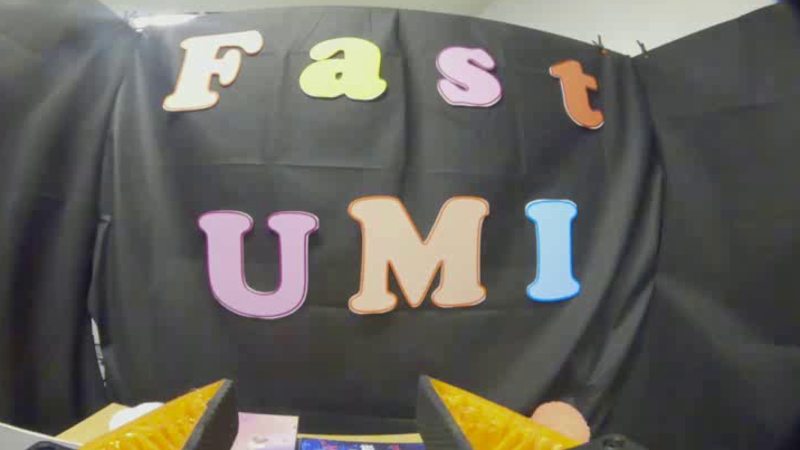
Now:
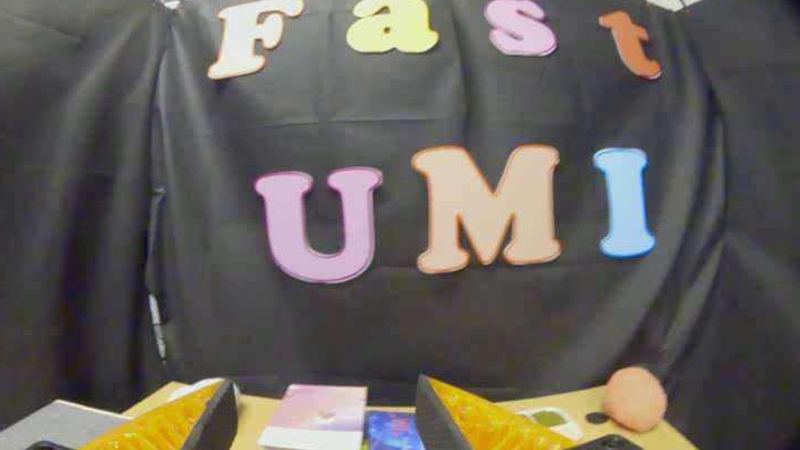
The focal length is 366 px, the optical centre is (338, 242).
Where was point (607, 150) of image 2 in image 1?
[538, 201]
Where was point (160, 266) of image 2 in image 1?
[102, 292]
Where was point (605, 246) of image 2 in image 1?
[530, 291]
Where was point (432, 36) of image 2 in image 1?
[381, 84]
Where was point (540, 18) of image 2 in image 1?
[489, 68]
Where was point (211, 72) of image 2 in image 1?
[166, 103]
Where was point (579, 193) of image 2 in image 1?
[508, 241]
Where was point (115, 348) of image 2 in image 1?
[58, 368]
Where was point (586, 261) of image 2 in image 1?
[511, 305]
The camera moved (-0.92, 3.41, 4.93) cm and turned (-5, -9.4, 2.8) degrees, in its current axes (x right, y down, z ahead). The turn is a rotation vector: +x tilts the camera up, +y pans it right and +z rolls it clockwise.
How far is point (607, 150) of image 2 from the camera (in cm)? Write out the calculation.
In image 1: (538, 201)
Lens distortion: too large to triangulate
Depth: about 73.7 cm
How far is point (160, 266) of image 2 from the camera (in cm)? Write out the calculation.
In image 1: (102, 292)
Lens distortion: too large to triangulate
Depth: about 96.4 cm
